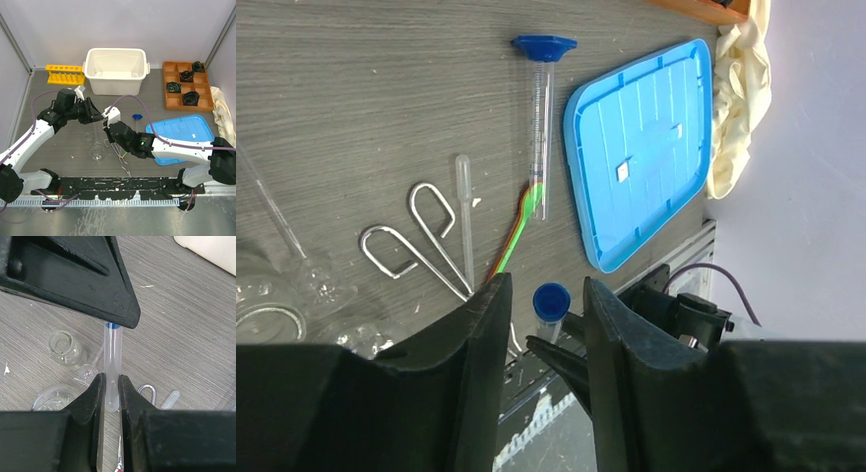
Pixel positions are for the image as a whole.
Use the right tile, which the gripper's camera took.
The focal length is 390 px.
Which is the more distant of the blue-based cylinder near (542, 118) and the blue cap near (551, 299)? blue-based cylinder
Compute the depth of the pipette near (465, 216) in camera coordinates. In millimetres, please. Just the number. 340
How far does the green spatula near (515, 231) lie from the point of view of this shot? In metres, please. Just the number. 0.387
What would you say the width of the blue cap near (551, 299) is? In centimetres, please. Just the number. 1.3
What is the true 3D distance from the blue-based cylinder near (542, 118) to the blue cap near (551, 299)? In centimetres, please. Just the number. 28.9
